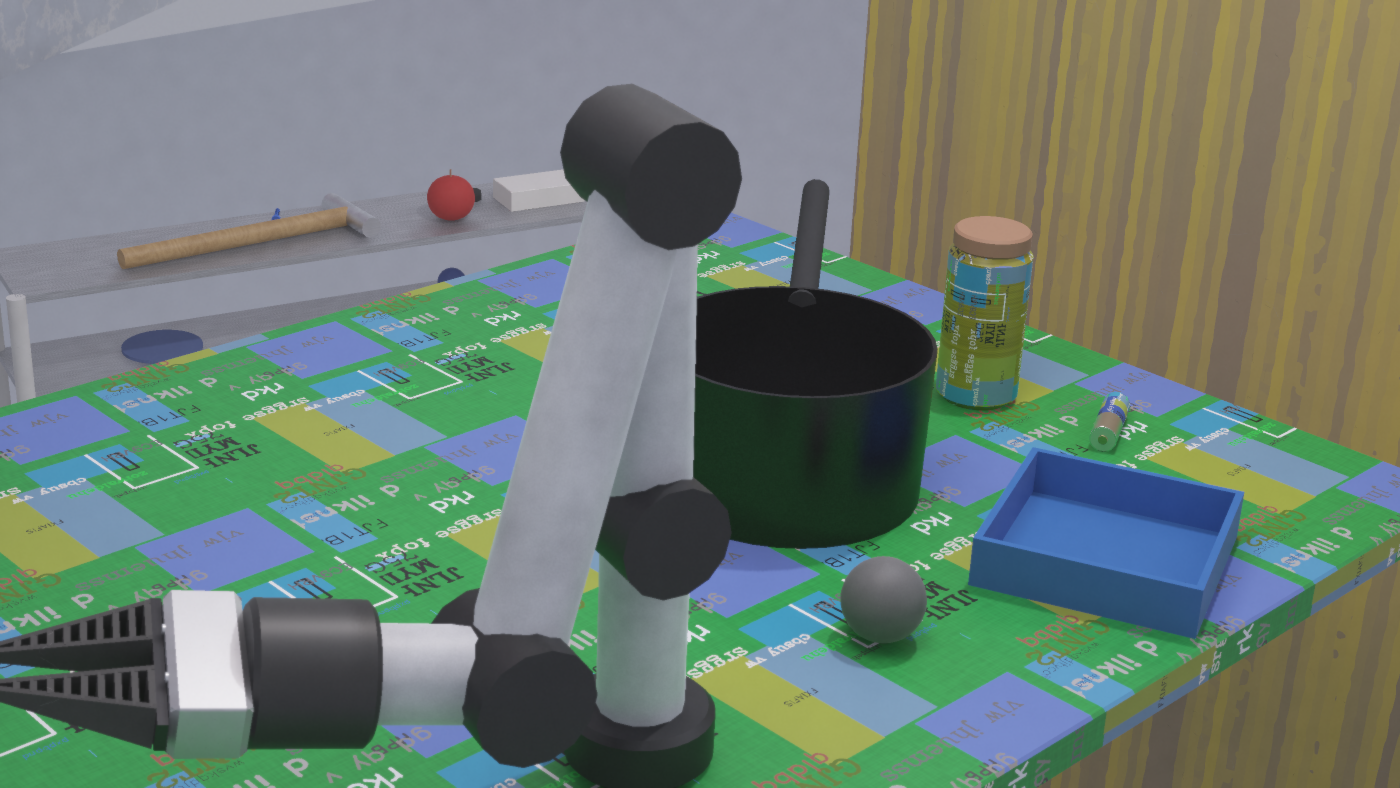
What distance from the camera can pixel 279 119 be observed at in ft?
17.27

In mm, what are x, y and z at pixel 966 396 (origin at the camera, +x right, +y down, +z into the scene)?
(209, 2, 1616)

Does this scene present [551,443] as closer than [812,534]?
Yes

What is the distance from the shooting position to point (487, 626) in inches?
39.99

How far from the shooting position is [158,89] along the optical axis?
5461 millimetres

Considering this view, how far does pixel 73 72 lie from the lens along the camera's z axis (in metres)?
5.57

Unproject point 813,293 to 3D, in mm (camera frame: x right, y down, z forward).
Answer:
(85, -75, 1535)

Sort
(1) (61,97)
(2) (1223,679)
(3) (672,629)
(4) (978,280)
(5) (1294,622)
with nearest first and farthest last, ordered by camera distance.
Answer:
(3) (672,629) → (5) (1294,622) → (4) (978,280) → (2) (1223,679) → (1) (61,97)

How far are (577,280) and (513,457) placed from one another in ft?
1.70

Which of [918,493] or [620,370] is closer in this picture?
[620,370]

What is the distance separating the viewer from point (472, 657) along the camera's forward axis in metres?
1.01

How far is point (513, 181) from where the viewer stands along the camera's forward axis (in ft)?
9.05

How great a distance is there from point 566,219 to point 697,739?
5.390 ft

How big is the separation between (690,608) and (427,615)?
0.553 ft

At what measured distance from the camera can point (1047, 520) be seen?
4.768 feet

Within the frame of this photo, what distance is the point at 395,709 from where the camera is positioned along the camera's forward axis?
3.272ft

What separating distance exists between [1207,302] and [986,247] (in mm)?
439

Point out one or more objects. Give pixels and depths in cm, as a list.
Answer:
- pot [810,442]: 137.1 cm
- ball [883,599]: 126.8 cm
